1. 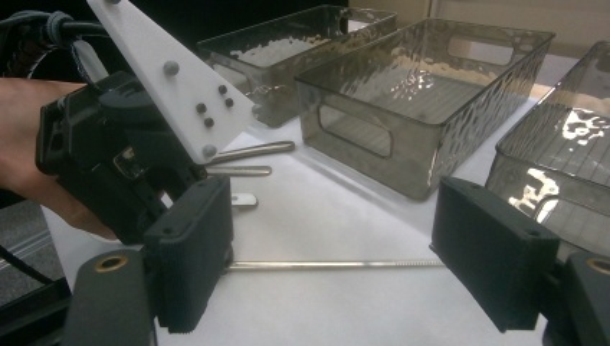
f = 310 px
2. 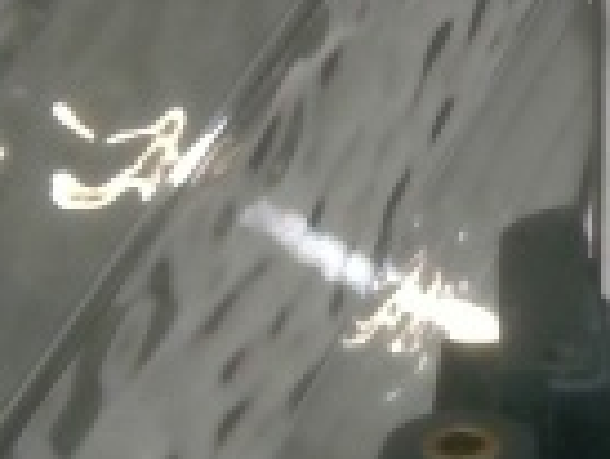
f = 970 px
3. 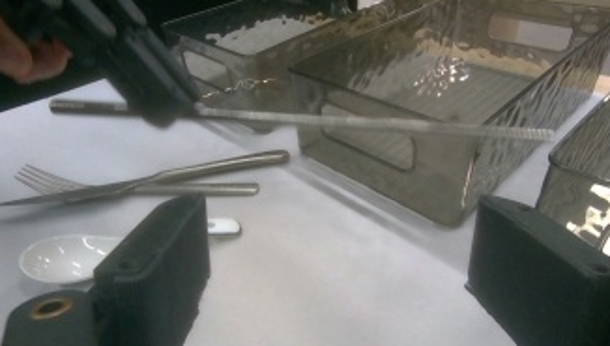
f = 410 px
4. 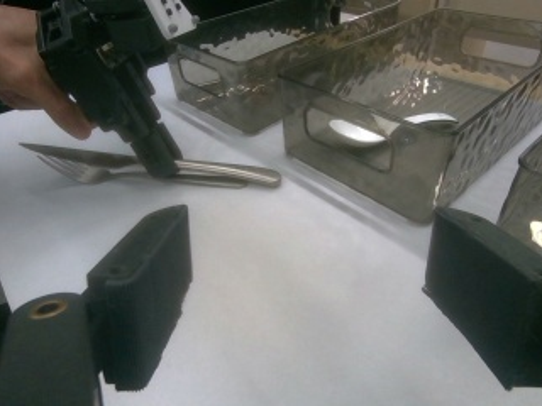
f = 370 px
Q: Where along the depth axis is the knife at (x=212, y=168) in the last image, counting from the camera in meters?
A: 0.322 meters
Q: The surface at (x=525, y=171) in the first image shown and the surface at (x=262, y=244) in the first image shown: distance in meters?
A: 0.184 meters
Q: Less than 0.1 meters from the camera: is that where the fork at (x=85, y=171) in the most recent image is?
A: no
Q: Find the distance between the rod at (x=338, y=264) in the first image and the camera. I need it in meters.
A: 0.227 meters
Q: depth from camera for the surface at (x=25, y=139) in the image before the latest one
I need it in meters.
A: 0.411 meters
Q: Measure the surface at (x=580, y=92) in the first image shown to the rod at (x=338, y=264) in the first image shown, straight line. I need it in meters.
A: 0.347 meters
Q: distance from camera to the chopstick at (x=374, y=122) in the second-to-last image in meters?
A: 0.250 meters
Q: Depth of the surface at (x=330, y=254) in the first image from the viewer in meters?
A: 0.235 meters
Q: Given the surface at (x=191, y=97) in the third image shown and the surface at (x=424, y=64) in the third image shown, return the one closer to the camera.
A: the surface at (x=191, y=97) in the third image shown
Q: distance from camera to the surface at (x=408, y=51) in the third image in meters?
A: 0.411 meters
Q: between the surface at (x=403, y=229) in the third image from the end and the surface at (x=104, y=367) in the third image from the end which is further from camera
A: the surface at (x=403, y=229) in the third image from the end
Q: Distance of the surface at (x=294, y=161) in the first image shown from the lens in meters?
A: 0.328 meters
